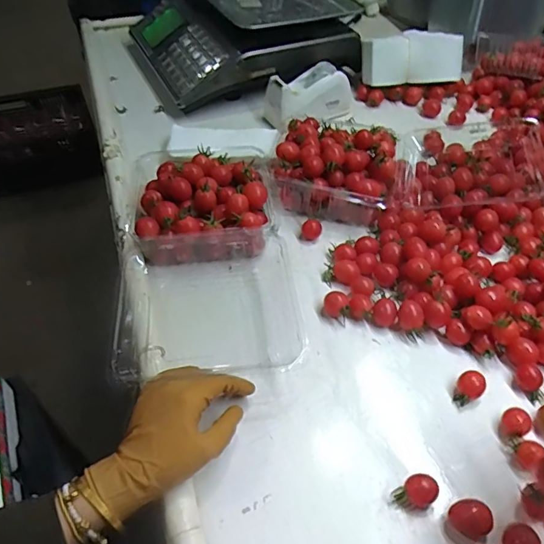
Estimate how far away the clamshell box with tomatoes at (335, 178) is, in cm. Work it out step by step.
Edge pixels: (271, 171), (414, 171)
Physical size ~ 19.0 cm
Apparent size = 414 - 271 = 143 px
Focal length ~ 470 px
Distance = focal length * physical size / apparent size = 470 * 19.0 / 143 = 62.4 cm
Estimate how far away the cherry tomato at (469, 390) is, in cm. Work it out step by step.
Edge pixels: (467, 370), (467, 404)
Physical size ~ 3.2 cm
Apparent size = 404 - 370 = 34 px
Distance = focal length * physical size / apparent size = 470 * 3.2 / 34 = 44.2 cm
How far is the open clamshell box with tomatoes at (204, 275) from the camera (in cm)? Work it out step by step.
Edge pixels: (150, 153), (150, 376)
Physical size ~ 25.8 cm
Apparent size = 376 - 153 = 223 px
Distance = focal length * physical size / apparent size = 470 * 25.8 / 223 = 54.4 cm
